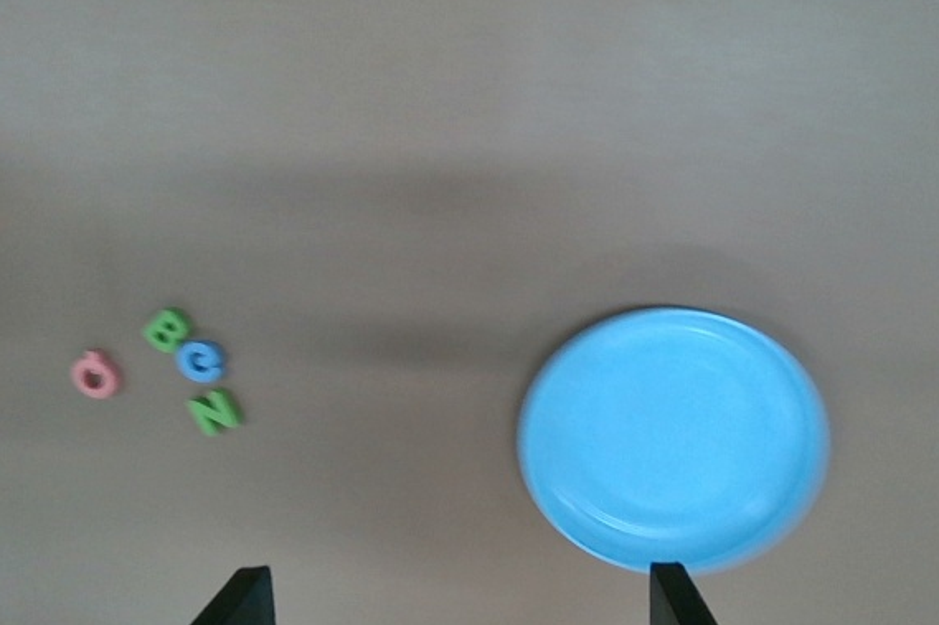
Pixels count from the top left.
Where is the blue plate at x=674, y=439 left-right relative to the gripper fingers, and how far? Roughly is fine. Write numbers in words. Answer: Thirteen centimetres to the right.
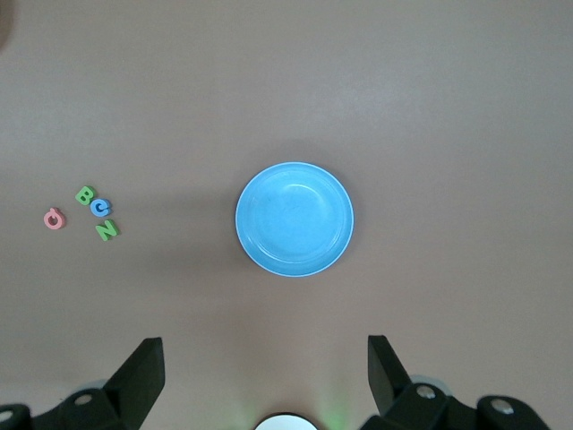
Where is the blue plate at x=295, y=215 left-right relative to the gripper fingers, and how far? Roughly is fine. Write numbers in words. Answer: Three centimetres to the right.
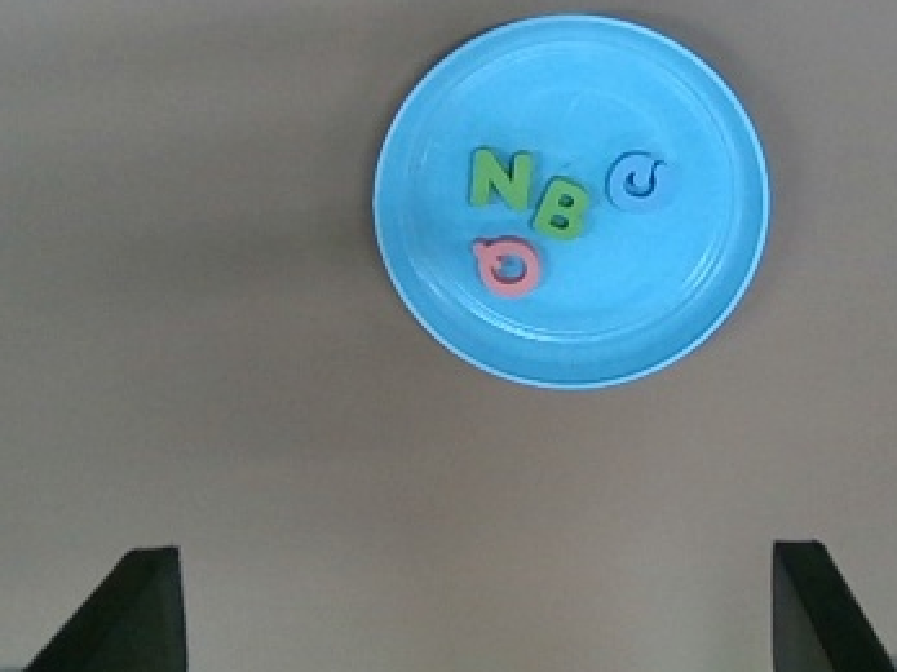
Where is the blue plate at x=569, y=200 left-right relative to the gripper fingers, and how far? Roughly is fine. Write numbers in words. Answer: Three centimetres to the right.
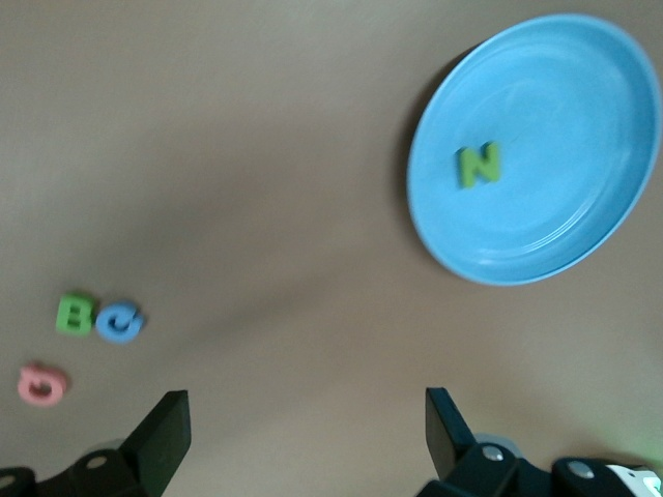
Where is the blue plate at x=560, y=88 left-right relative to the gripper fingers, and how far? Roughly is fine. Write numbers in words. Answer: Eighteen centimetres to the right.
